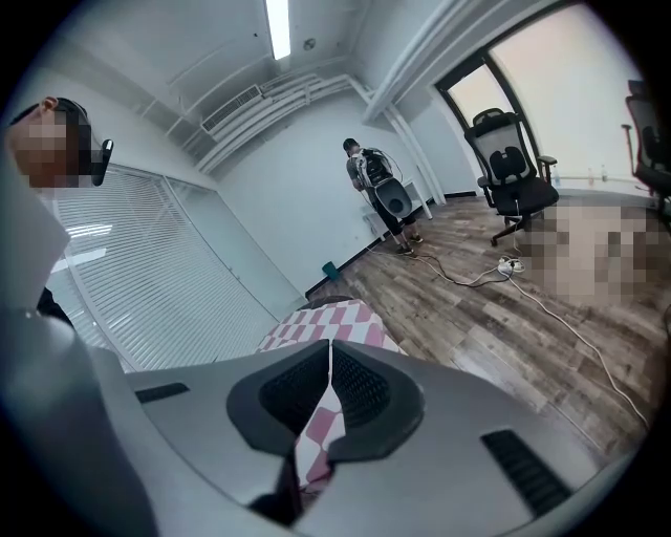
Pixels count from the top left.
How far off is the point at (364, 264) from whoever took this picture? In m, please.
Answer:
2.496
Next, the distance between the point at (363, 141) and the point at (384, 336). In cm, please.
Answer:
328.6
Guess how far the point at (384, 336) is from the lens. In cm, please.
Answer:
42.3
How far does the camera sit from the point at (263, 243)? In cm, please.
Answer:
253.6
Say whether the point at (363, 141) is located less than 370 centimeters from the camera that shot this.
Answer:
yep
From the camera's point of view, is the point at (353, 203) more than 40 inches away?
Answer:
yep
